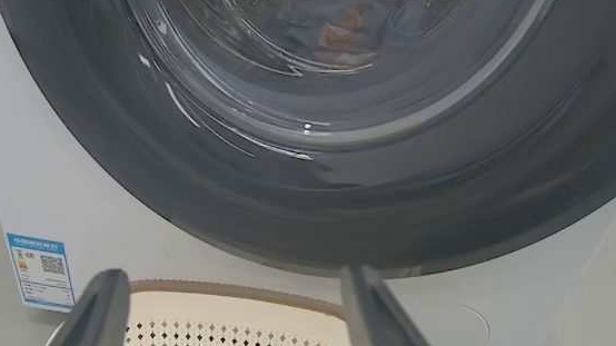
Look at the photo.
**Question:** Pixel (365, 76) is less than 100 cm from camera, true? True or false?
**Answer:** True.

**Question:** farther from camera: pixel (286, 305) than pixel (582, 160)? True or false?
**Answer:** True.

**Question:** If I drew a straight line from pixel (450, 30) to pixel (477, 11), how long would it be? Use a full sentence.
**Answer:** The distance of pixel (450, 30) from pixel (477, 11) is about 2.3 cm.

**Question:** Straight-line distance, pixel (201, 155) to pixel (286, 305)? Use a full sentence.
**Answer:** The distance separating pixel (201, 155) and pixel (286, 305) is roughly 17.1 cm.

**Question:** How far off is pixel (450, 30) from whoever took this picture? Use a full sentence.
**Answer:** Pixel (450, 30) has a depth from the camera of 44.5 cm.

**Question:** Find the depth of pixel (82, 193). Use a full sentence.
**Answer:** The distance between the camera and pixel (82, 193) comes out to 50.6 cm.

